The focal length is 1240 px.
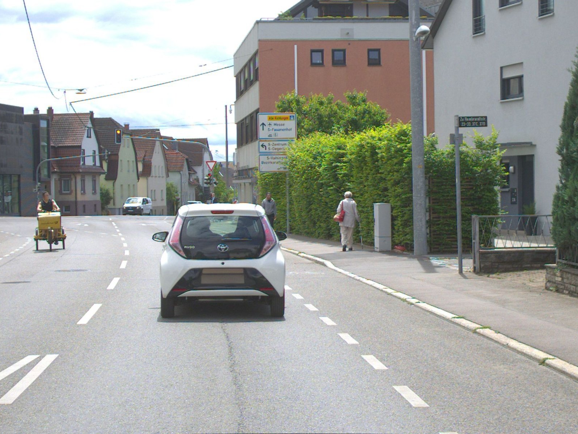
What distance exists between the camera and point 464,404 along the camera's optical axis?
927 centimetres

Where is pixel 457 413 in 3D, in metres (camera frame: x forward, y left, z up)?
(8.86, -1.21, -1.40)

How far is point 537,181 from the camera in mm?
37509

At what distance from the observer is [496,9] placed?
39198 millimetres

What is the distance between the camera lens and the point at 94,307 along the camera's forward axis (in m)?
17.8

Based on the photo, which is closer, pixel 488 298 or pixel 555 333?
pixel 555 333

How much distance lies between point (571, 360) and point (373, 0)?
187 ft

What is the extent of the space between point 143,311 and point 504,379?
7.85 metres

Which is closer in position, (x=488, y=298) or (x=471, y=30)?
(x=488, y=298)

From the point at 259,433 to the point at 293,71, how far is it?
186 feet

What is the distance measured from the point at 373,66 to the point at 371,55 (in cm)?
58

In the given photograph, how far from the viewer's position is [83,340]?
1356cm

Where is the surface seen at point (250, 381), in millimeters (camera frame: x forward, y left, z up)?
(10380, 318, -1368)

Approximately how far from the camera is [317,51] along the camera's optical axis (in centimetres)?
6419

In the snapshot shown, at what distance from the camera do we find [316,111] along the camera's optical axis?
170ft

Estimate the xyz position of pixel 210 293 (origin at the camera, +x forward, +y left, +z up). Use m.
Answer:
(15.07, 0.95, -0.92)

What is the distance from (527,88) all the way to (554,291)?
1952 cm

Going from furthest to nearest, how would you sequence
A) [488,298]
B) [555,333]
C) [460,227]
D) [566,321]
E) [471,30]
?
[471,30] → [460,227] → [488,298] → [566,321] → [555,333]

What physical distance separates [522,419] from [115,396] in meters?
3.24

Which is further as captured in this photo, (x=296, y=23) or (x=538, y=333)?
(x=296, y=23)

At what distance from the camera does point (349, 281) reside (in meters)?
23.2

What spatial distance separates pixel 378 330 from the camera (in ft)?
47.7

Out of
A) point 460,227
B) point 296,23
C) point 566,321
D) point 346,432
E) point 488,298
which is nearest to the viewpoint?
point 346,432
